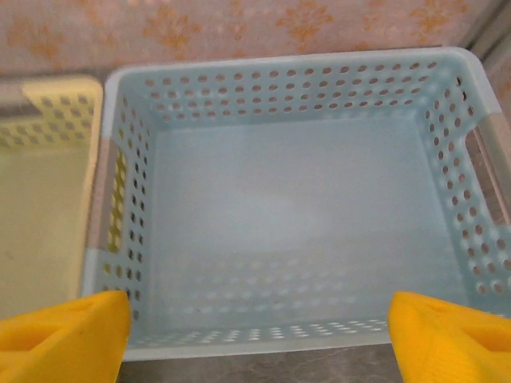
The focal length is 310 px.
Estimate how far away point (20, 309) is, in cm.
25.8
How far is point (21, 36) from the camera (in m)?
0.321
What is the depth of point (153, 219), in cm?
28.6
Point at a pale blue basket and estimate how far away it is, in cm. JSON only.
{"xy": [295, 224], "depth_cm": 28.2}
